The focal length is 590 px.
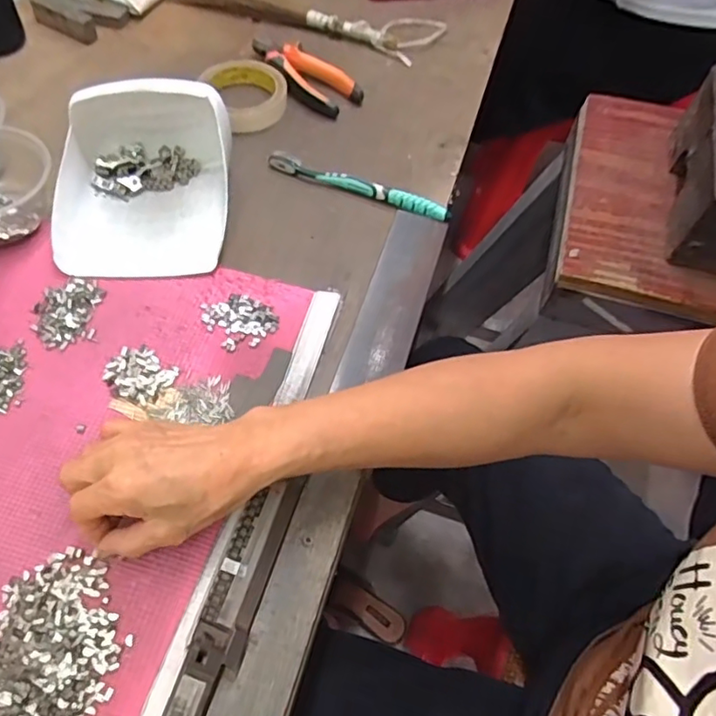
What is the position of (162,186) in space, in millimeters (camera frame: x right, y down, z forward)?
(-194, -166, 558)

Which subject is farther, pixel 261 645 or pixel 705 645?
pixel 261 645

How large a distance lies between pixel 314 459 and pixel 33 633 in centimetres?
20.3

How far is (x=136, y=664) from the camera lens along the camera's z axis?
33.3cm

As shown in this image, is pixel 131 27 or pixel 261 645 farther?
pixel 131 27

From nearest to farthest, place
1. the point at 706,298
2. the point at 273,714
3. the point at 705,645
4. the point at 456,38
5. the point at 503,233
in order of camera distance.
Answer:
the point at 705,645, the point at 273,714, the point at 706,298, the point at 456,38, the point at 503,233

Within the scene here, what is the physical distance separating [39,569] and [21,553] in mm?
21

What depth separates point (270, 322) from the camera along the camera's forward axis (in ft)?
1.564

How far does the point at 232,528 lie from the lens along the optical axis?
14.82 inches

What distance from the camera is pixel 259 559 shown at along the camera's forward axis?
0.372 metres

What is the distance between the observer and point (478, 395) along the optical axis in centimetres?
37.9

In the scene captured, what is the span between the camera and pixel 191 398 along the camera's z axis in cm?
43.4

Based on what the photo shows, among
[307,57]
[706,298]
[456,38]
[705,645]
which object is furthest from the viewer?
[456,38]

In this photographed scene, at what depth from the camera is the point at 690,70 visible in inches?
44.48

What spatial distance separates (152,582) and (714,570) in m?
0.315

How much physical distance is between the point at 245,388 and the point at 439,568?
76.7 cm

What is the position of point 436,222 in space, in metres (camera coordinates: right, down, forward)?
(0.067, -0.123, 0.565)

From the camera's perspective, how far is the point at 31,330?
0.451m

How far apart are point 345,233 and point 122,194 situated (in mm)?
218

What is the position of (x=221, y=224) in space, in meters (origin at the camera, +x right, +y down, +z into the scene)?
(-0.127, -0.120, 0.526)

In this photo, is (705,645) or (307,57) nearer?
(705,645)

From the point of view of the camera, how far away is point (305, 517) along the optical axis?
0.410 metres

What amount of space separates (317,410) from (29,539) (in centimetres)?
21.6
